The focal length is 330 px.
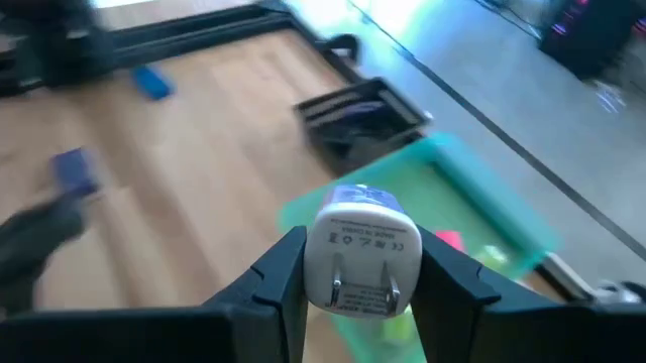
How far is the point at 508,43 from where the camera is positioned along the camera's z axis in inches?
95.42

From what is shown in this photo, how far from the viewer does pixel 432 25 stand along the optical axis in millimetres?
2422

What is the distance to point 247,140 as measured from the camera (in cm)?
45.3

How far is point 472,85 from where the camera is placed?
2078mm

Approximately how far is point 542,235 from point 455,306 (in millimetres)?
357

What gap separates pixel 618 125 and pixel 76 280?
2744mm

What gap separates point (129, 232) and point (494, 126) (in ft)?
6.524

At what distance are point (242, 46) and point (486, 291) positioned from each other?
23.47 inches

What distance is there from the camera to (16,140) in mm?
400

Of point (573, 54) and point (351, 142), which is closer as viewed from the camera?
point (351, 142)

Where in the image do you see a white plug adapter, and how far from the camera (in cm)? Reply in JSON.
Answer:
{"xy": [361, 257], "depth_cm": 8.3}

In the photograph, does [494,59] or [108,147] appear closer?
[108,147]

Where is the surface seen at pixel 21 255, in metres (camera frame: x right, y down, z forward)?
(-0.167, 0.040, 0.176)

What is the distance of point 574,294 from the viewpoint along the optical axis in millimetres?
365

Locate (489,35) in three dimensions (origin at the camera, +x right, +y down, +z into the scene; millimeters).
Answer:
(1200, -1102, 2452)

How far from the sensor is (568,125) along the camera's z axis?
198.5cm

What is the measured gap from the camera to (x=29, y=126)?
41.5 cm

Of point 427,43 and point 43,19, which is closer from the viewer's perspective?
point 43,19
